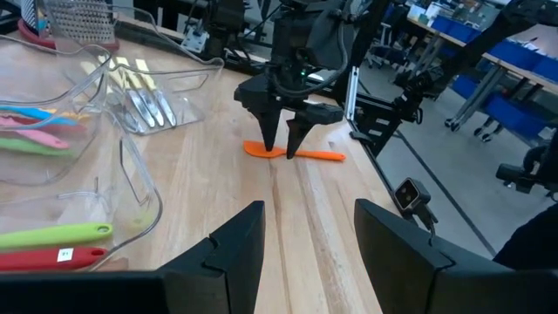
Which lies at a shorter distance from the camera: pixel x=238, y=177 or pixel x=311, y=167?
Answer: pixel x=238, y=177
Depth to pixel x=137, y=23, please. In inches, please. Number only.
Answer: 27.8
Find out if pixel x=227, y=29 is farther than 10 inches from the camera
(yes/no)
Answer: Yes.
How much distance separates the camera from pixel x=27, y=33? In inches, please. Number only.
Answer: 19.5
depth from camera for pixel x=479, y=102
In inches, please. Number only.
Answer: 127.9
Quick one: depth of pixel x=262, y=297? In inches, please. Number only.
Answer: 11.2
